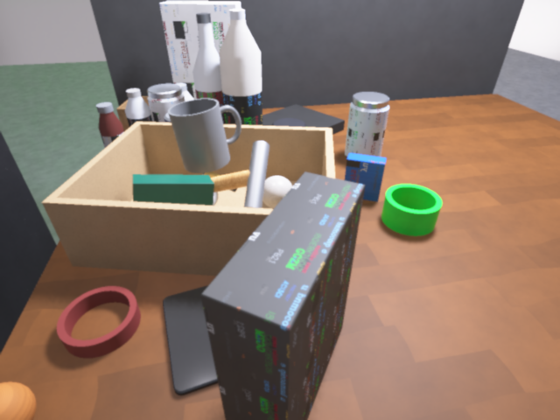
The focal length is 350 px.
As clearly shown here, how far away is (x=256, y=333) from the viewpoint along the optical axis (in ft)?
0.693

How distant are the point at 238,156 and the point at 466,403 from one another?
0.557m

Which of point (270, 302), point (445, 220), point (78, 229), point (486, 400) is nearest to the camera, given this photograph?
point (270, 302)

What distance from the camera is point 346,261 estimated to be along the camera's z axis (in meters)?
0.335

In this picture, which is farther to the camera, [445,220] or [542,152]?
[542,152]

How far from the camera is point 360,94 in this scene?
77.4 centimetres

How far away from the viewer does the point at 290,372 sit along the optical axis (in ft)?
0.738

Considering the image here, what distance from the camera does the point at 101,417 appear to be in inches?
14.15

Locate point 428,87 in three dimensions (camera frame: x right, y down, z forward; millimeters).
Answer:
(526, -436, 1230)

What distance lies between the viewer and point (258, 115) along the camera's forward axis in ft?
2.570

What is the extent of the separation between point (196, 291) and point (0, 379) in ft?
0.766

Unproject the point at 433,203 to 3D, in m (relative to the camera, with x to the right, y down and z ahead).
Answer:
(0.272, -0.012, 0.616)

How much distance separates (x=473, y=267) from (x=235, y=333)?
17.89 inches

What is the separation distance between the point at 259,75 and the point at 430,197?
16.80 inches

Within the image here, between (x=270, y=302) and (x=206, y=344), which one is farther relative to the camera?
(x=206, y=344)

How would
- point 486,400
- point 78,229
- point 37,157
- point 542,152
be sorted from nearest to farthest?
point 486,400, point 78,229, point 542,152, point 37,157

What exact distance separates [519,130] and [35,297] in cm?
118.2

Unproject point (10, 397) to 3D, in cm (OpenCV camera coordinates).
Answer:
(-25.4, 17.6, 32.6)

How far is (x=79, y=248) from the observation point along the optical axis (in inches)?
20.38

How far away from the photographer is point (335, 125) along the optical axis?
947 millimetres

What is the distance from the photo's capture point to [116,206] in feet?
1.523

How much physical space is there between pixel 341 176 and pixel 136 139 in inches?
17.17
